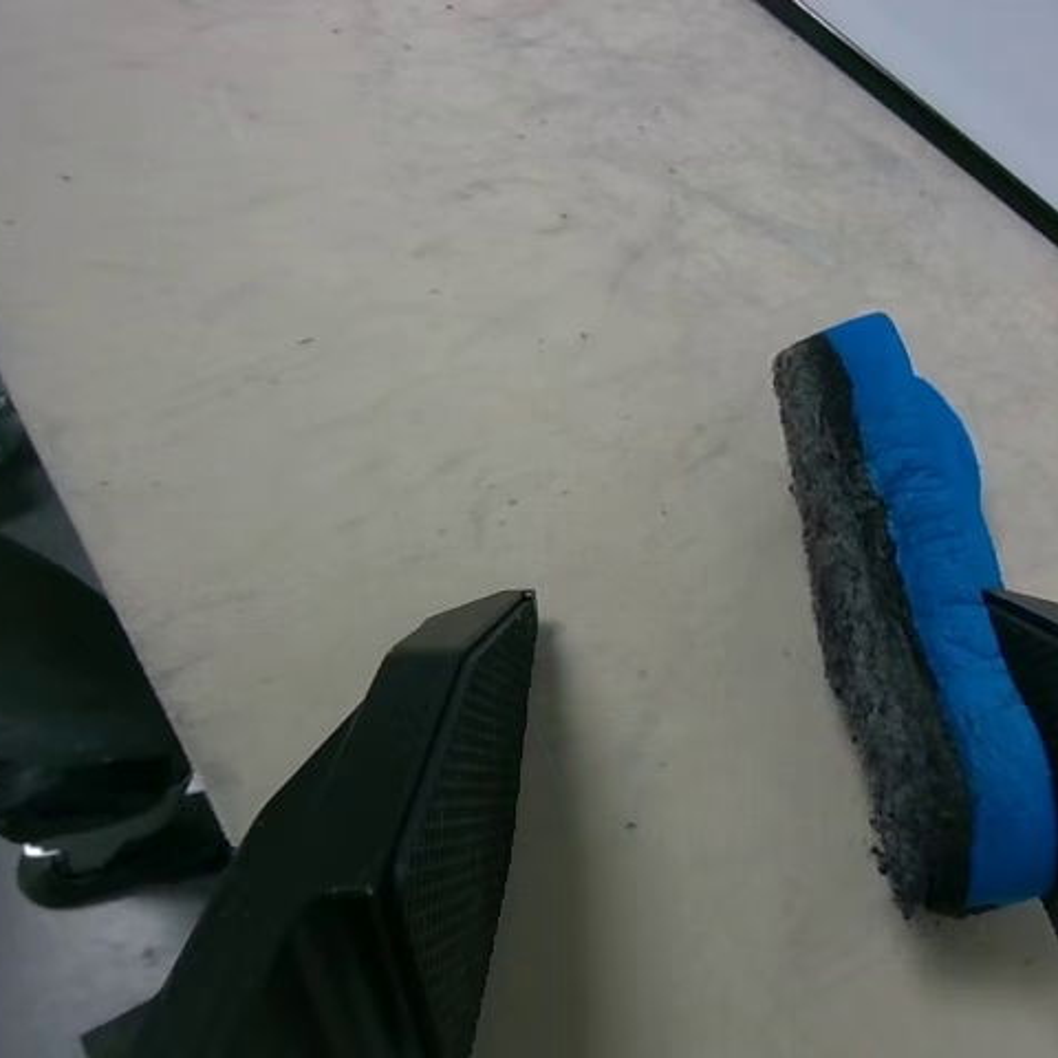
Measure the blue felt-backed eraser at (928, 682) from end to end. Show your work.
Actual size: about 7.1 cm
Edges: (844, 322), (982, 910)
Size in pixels = sqrt((982 - 844)^2 + (910 - 322)^2) = 604 px
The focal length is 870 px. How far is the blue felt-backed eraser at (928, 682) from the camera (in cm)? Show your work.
Distance = focal length * actual size / size in pixels = 870 * 7.1 / 604 = 10.2 cm
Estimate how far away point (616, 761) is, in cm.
10.1
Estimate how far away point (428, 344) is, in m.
0.135
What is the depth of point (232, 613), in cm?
10.7
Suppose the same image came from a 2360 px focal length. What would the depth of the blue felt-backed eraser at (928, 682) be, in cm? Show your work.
Distance = focal length * actual size / size in pixels = 2360 * 7.1 / 604 = 27.7 cm
